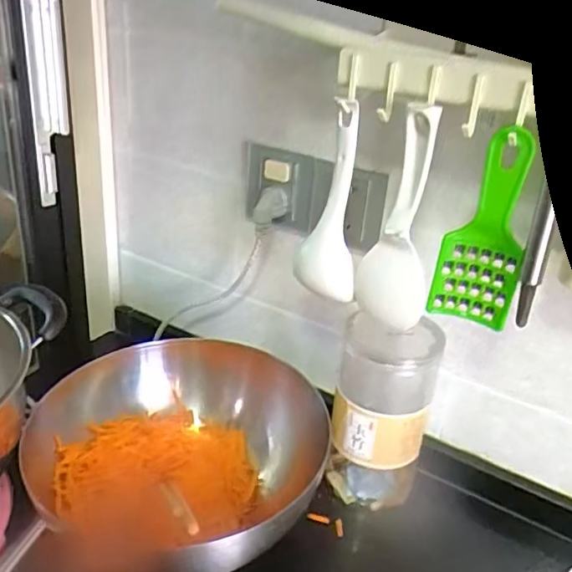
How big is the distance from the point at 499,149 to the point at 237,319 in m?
0.452

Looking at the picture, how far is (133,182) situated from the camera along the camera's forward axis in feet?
2.719

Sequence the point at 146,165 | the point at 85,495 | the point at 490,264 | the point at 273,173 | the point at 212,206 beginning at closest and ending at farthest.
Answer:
the point at 490,264, the point at 85,495, the point at 273,173, the point at 212,206, the point at 146,165

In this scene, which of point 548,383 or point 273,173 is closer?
point 548,383

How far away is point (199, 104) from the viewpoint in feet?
2.175

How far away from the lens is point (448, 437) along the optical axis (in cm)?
65.6

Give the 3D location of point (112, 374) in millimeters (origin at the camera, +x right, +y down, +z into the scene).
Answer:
(-170, 87, 569)

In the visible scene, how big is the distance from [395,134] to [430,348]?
0.673ft

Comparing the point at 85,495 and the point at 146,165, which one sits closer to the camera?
the point at 85,495

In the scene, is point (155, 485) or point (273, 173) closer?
point (155, 485)

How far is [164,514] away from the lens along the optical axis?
0.540 metres

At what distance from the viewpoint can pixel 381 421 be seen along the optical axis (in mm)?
562

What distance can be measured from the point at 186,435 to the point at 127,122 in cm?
44.1

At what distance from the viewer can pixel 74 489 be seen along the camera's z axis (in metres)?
0.544

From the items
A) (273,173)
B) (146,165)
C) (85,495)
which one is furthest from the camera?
(146,165)

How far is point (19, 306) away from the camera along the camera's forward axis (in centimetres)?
58.7

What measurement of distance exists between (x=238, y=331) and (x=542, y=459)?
413 millimetres

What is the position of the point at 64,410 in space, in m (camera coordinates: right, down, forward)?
(-0.217, 0.122, 0.568)

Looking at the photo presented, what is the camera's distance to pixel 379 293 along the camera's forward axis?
0.521m

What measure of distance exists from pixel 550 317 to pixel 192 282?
1.459 ft

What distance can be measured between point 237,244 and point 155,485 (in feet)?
1.020

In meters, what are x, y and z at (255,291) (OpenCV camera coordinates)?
(-0.039, 0.007, 0.738)

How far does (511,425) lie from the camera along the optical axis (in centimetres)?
61.7
